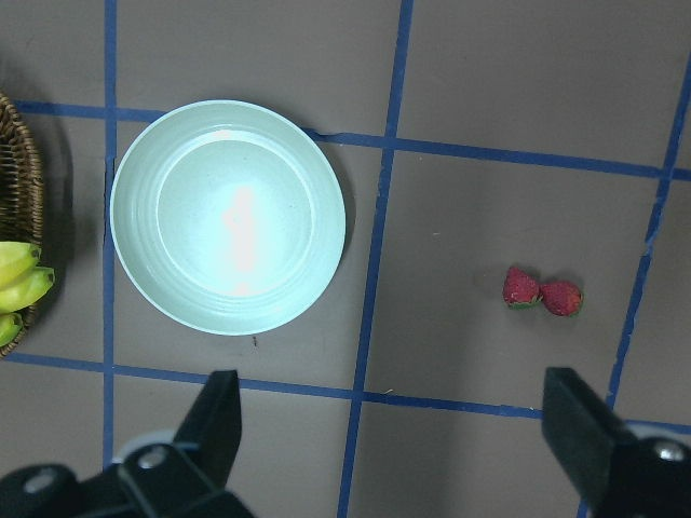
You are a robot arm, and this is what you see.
Please tell me how far I should go up or down in the end effector's frame to center on the pale mint plate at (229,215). In cm, please. Answer in a sentence.
The vertical component of the pale mint plate's offset from the gripper axis, in the wrist image, is 1.6cm up.
What distance is the red strawberry at (522,288) from the robot's fingertips? In cm, please. Answer in a sentence.
The separation between the fingertips and the red strawberry at (522,288) measures 30.2cm.
Sideways adjustment for the pale mint plate? In cm, please. Answer in a sentence.
The left/right gap between the gripper fingers and the pale mint plate measures 12.7cm to the left.
